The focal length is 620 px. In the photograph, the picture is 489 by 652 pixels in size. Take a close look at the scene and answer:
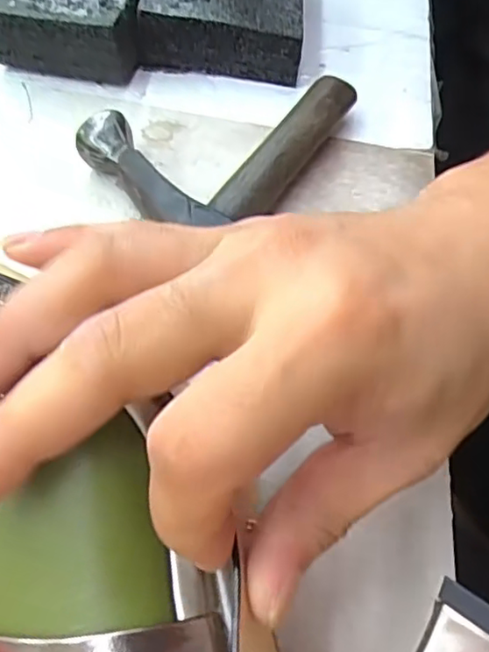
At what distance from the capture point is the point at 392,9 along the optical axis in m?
0.45

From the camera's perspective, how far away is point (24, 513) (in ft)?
0.55

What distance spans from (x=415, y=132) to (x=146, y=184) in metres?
0.15

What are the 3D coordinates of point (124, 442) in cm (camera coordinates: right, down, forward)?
(-3.2, 3.2, 16.9)

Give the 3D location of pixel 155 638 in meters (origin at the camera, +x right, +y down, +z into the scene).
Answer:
(-0.022, 0.078, 0.155)

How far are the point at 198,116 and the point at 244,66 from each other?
0.04m

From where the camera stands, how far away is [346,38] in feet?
1.20

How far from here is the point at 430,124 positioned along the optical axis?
1.089ft

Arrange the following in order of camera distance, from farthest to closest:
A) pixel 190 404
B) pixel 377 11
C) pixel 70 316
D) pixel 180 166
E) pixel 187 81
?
1. pixel 377 11
2. pixel 187 81
3. pixel 180 166
4. pixel 70 316
5. pixel 190 404

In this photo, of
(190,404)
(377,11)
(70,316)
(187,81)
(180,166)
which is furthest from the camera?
(377,11)

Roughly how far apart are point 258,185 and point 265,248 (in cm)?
13.4

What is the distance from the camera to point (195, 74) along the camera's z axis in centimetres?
34.5

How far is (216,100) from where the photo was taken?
1.109ft

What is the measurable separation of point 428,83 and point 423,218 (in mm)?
207

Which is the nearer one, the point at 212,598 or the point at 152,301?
the point at 152,301

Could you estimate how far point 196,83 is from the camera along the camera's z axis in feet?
1.13

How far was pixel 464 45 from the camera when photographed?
0.72 m

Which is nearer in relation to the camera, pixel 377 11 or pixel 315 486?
pixel 315 486

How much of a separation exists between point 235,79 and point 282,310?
0.24m

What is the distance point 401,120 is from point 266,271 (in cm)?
22.3

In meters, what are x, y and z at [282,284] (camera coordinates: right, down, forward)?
(0.009, -0.010, 0.146)

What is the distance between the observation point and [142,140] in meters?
0.33
